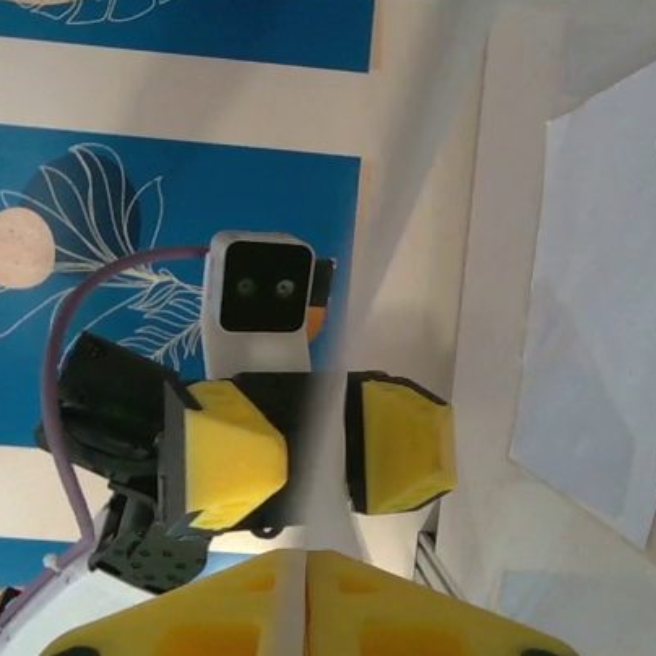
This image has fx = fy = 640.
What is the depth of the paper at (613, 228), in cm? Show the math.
Actual span ~ 29.8 cm
Endpoints: (582, 503), (631, 74)
Span in pixels = sqrt((631 - 582)**2 + (503 - 74)**2) = 432 px
Depth = focal length * actual span / span in pixels = 640 * 29.8 / 432 = 44.1 cm
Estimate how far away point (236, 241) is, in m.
0.28
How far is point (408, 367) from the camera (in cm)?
85.3
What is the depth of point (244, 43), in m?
0.81
